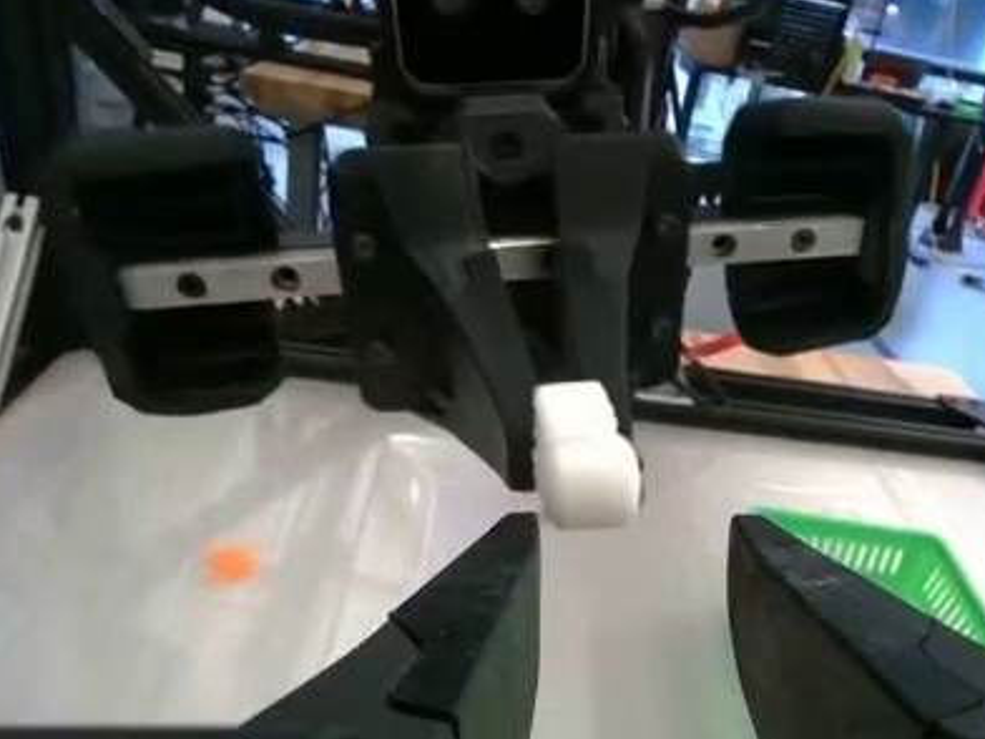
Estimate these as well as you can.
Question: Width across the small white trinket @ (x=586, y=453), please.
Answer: 0.016 m

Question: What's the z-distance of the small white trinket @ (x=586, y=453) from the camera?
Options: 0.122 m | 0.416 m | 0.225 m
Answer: 0.122 m

